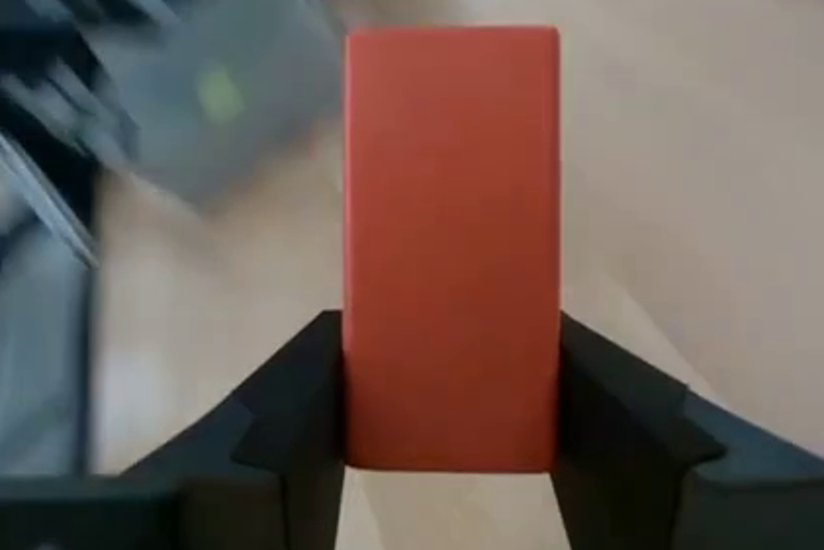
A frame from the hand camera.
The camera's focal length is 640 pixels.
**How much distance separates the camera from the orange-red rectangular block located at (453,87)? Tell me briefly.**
About 8.6 centimeters.

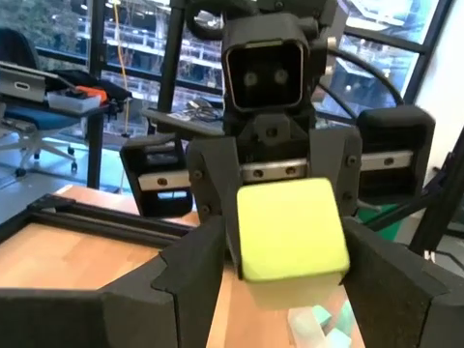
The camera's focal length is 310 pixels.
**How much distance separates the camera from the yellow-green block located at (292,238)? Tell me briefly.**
About 9.5 centimeters.

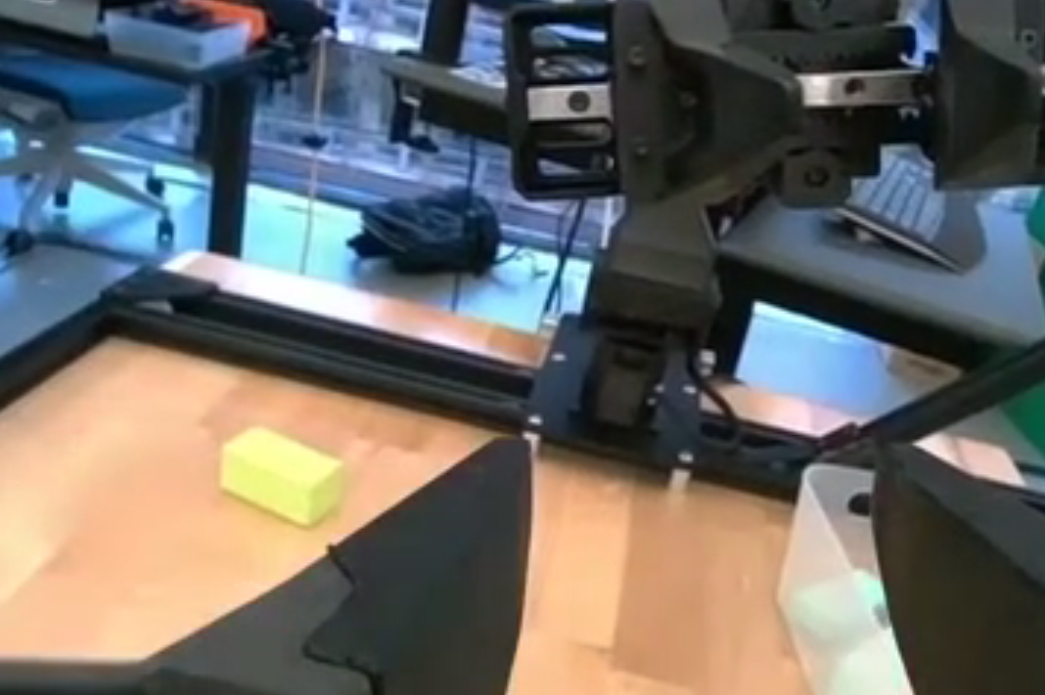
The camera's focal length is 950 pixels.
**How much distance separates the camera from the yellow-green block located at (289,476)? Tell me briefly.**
About 53.2 centimeters.

